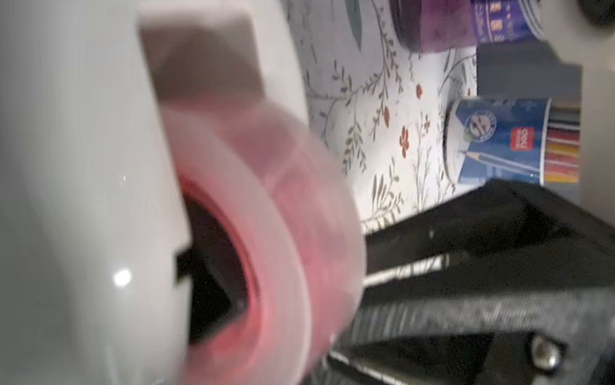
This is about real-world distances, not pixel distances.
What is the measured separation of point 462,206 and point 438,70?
0.23 meters

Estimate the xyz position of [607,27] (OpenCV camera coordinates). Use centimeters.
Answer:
(6.4, -3.3, 9.4)

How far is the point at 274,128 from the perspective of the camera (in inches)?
2.69

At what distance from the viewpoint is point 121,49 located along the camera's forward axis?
2.15 inches

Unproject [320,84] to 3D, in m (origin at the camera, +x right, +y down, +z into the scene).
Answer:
(0.006, -0.040, 0.186)

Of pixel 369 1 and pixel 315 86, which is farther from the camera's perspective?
pixel 369 1

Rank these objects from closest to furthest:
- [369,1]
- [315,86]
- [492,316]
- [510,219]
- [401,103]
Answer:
[492,316]
[510,219]
[315,86]
[369,1]
[401,103]

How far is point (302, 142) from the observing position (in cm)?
6.9

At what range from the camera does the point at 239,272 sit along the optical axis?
0.07 meters

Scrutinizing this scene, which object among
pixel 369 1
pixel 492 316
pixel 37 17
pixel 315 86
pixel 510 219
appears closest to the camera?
pixel 37 17

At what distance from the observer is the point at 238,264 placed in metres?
0.07

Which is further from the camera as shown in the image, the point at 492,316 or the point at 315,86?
the point at 315,86

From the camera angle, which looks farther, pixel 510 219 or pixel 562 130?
pixel 562 130

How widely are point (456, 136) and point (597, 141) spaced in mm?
222

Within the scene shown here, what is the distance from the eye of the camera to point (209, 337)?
0.07m

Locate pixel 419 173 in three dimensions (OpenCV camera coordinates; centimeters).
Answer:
(7.6, -1.1, 29.9)

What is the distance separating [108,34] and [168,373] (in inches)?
1.80

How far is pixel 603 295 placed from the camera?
82 mm

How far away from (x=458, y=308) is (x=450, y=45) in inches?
7.64

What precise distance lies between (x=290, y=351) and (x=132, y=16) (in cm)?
4.6

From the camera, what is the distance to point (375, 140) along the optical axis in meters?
0.24

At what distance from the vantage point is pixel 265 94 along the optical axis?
2.97 inches
